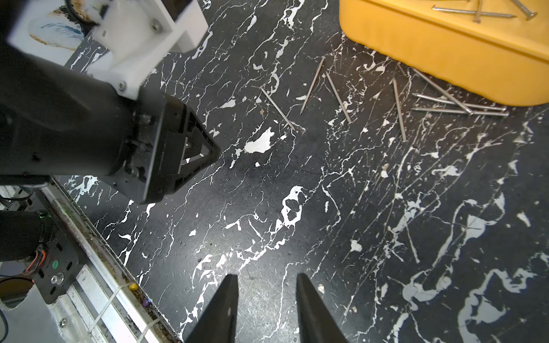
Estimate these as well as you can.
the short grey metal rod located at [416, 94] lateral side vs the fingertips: right
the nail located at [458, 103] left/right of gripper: right
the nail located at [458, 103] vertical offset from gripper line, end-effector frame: up by 0.061 meters
